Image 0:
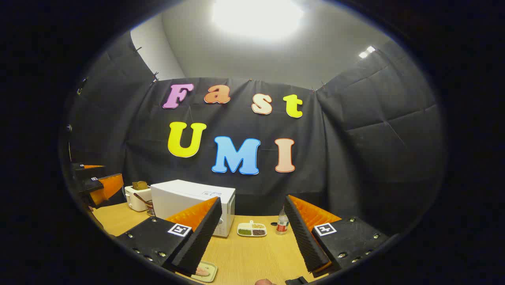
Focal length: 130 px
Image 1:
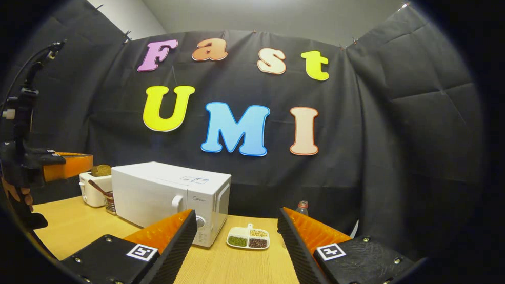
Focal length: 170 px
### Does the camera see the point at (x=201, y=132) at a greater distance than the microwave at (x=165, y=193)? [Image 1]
yep

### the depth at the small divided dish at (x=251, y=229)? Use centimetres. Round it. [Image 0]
about 53 cm

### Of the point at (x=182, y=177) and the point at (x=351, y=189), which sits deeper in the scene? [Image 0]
the point at (x=182, y=177)

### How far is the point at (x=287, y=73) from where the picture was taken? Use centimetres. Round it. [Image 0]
about 216 cm

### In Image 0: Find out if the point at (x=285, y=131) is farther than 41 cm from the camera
yep

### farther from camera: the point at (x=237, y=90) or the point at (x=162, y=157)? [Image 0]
the point at (x=237, y=90)

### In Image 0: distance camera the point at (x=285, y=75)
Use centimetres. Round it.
about 221 cm

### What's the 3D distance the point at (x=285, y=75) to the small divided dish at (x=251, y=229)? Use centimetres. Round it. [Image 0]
about 284 cm

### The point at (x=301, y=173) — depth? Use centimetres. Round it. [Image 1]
about 82 cm

